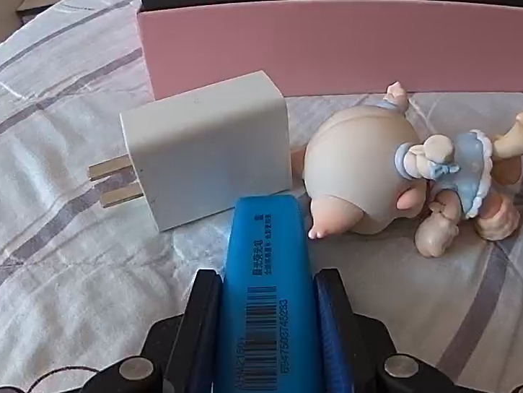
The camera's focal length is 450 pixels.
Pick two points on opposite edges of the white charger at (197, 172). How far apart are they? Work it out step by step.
True span: about 4.1 cm
Endpoints: (172, 95), (211, 214)
Span in the image = sqrt((211 - 172)^2 + (214 - 95)^2) = 125 px
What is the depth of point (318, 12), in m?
0.168
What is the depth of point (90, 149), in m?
0.172
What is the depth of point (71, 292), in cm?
12.5
